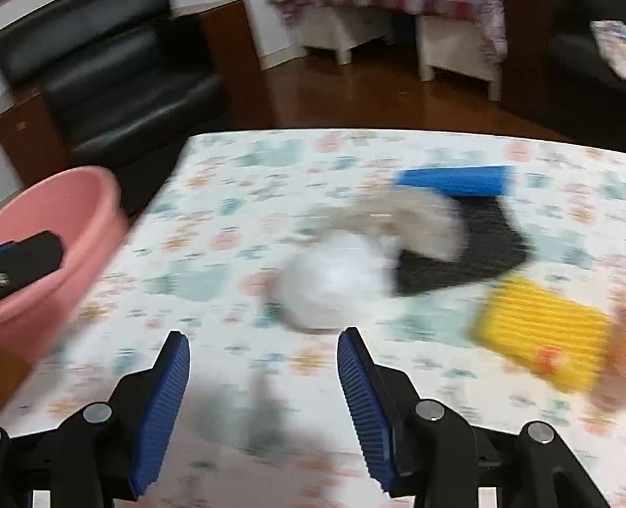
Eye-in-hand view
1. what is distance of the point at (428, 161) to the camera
Looks like 13.2 in.
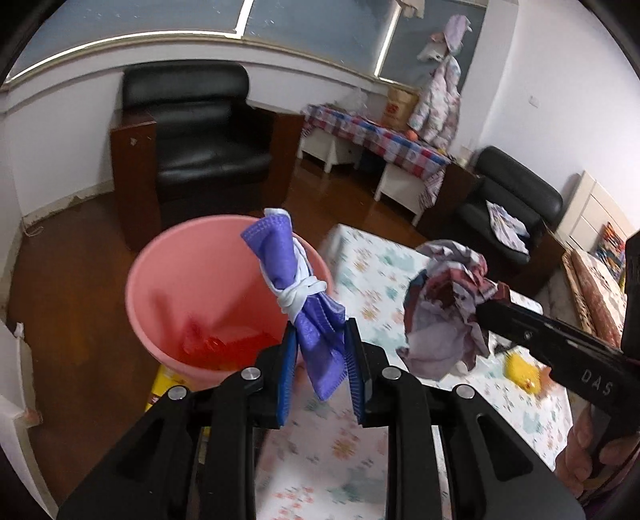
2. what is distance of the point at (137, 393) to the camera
Looks like 19.3 in.
